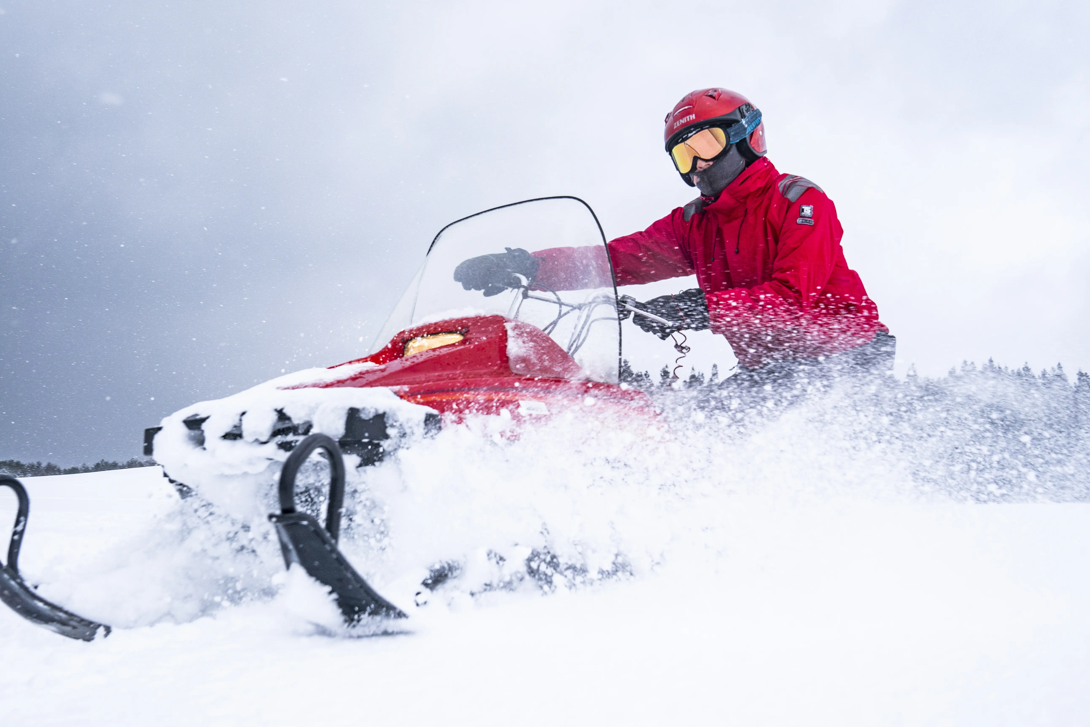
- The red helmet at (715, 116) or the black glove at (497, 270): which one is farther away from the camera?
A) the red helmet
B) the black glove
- A
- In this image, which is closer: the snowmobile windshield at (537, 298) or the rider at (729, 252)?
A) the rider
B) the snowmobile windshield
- B
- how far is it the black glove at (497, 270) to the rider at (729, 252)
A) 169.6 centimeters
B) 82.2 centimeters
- B
